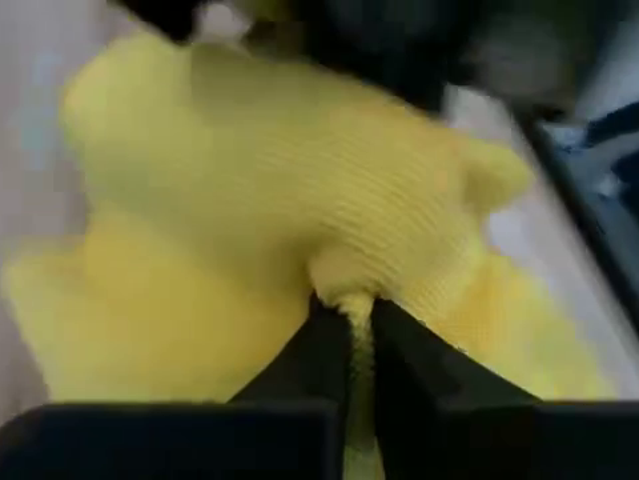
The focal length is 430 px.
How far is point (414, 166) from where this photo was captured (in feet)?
0.323

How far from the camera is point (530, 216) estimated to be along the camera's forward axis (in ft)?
1.298

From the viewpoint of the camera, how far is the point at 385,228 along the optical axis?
9.4 cm

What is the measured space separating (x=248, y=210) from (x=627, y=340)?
0.389 metres

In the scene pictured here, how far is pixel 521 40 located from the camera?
0.294 feet

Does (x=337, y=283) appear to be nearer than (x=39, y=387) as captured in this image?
Yes

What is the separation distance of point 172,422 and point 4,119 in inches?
8.44

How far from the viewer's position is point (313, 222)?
9.4 cm

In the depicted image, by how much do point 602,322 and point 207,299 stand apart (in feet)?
1.242

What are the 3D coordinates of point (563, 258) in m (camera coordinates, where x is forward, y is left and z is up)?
(0.392, -0.222, -0.016)

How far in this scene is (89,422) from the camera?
0.034 meters

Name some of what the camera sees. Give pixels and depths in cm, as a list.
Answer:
- cloth (294, 174): 9.5 cm

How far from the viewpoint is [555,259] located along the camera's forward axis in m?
0.383

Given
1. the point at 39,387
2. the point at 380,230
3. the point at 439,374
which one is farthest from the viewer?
the point at 39,387

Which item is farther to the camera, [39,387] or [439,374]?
[39,387]

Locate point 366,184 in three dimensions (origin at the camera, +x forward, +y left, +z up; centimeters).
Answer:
(9.4, -1.0, 1.2)

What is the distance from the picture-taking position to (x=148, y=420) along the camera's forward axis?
1.34 inches
